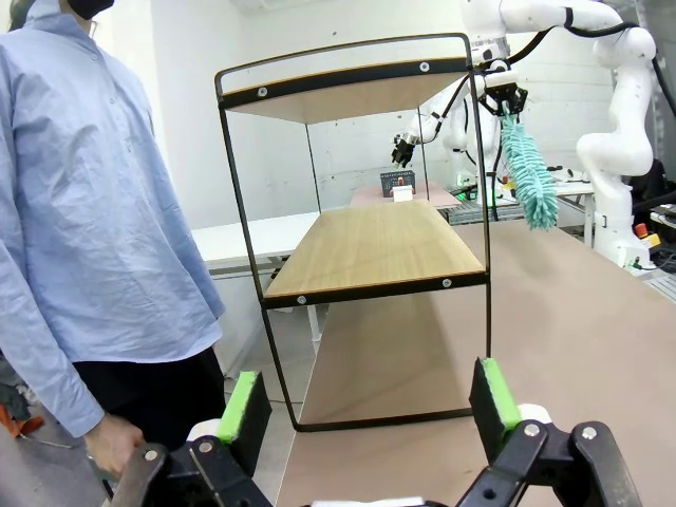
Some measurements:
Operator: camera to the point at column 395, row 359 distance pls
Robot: The point at column 395, row 359 sits 49.2 cm from the camera.
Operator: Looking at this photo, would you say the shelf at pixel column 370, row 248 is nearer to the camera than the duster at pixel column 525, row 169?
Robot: Yep
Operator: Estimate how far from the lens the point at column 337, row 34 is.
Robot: Along the camera's viewing axis, the point at column 337, row 34 is 319.9 cm out.
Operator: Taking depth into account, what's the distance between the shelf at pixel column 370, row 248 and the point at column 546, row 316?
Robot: The point at column 546, row 316 lies at a distance from the shelf at pixel column 370, row 248 of about 31.3 cm.
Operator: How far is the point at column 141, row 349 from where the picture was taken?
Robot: Relative to the camera, the point at column 141, row 349 sits at a depth of 48.7 cm.
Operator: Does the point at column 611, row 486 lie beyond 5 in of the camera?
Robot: Nope
